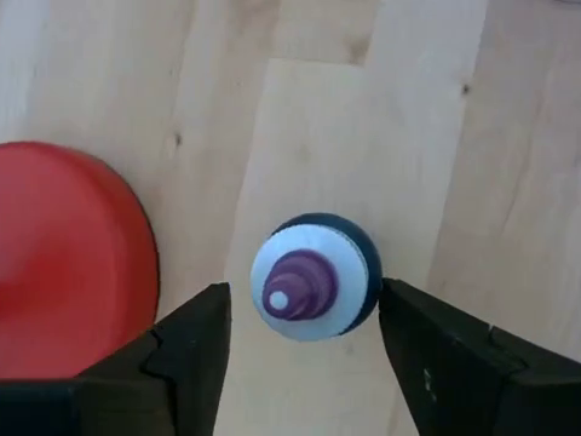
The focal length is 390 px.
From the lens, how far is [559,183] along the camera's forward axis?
164 millimetres

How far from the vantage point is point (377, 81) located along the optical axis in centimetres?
18.1

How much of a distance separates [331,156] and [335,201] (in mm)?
21

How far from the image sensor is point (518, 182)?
0.17 metres

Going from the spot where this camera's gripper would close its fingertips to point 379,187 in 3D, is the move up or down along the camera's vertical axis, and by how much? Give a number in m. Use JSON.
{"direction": "up", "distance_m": 0.034}

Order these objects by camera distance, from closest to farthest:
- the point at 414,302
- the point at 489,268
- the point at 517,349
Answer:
1. the point at 517,349
2. the point at 414,302
3. the point at 489,268

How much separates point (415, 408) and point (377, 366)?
0.09 m

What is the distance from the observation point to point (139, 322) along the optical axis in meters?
0.18

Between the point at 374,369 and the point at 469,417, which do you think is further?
the point at 374,369

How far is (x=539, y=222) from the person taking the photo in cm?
16.4

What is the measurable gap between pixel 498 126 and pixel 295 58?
9.5 centimetres

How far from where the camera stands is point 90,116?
8.42 inches

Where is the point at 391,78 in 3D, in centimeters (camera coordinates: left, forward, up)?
(-4.5, 18.0, 6.3)

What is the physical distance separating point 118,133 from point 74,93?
0.04 meters

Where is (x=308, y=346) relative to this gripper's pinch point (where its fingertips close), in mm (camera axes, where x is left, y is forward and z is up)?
(-5, 71, -39)

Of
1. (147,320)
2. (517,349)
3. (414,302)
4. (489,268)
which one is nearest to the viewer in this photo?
(517,349)

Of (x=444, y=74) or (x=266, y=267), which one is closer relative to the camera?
(x=266, y=267)

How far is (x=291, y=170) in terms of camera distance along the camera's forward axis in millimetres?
188

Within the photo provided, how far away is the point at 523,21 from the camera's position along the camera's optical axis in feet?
0.56

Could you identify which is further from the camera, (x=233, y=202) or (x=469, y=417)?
(x=233, y=202)

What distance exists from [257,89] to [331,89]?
0.04 metres

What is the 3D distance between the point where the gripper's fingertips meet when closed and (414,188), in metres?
0.09

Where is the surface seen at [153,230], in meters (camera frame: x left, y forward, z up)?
(0.072, 0.201, -0.007)

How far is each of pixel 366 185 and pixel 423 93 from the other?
0.05 m

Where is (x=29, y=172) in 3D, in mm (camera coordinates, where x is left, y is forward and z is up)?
(131, 187, 23)

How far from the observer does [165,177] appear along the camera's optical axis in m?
0.20

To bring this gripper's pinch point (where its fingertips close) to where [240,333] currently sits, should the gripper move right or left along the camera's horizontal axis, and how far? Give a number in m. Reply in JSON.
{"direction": "left", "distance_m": 0.028}
